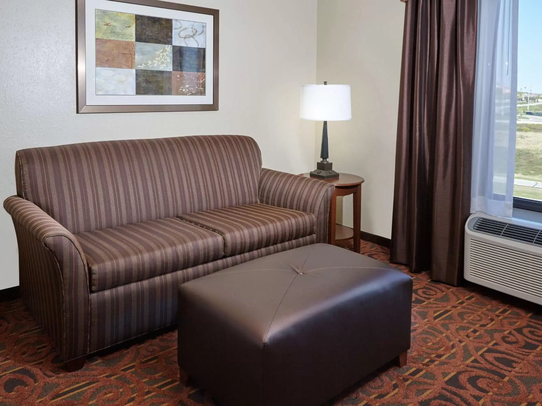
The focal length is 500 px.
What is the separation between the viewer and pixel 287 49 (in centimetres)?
395

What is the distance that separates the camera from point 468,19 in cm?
288

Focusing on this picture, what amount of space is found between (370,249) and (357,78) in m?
1.31

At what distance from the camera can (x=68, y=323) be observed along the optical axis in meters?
2.06

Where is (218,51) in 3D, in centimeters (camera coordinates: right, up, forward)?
(-36, 106, 351)

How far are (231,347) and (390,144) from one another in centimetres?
243

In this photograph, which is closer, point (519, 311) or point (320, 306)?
point (320, 306)

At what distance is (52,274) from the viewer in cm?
204

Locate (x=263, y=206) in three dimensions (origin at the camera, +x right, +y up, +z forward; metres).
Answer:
(-0.05, -0.02, 3.20)

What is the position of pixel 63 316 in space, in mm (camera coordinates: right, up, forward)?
(-857, -469, 2057)

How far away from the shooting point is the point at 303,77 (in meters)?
4.11

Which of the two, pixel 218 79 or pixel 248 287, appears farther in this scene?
pixel 218 79

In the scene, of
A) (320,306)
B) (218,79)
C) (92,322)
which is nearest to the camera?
(320,306)

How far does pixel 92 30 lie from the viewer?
290 cm

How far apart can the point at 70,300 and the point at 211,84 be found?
1.96 m

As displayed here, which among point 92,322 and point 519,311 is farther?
point 519,311

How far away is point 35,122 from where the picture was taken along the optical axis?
9.16 ft

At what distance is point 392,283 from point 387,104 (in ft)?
6.53

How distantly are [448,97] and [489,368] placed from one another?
1592 millimetres

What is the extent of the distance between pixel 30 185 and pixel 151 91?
1064 mm

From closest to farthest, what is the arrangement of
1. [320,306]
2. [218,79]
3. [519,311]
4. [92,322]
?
[320,306], [92,322], [519,311], [218,79]

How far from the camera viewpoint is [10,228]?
2.80 meters

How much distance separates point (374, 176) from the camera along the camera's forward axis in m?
3.88
